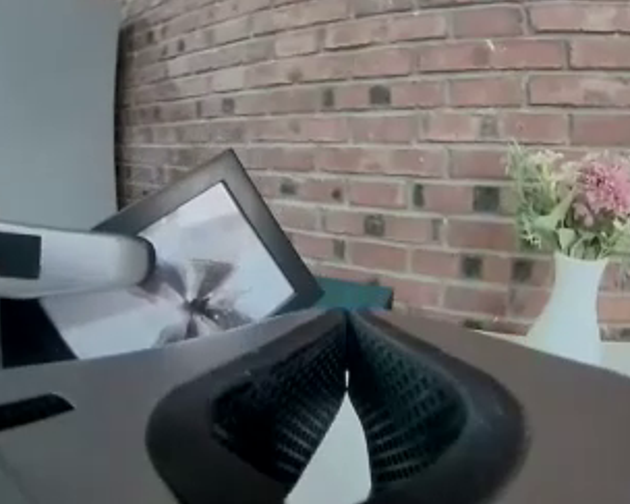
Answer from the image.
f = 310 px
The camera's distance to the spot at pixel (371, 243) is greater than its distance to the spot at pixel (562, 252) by 0.313 m.
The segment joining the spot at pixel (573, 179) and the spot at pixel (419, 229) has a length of 0.297 m.
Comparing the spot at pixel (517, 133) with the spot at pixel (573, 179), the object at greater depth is the spot at pixel (517, 133).
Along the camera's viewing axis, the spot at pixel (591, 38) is 0.299 m out.
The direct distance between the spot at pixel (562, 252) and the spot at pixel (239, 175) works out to 0.338 m.
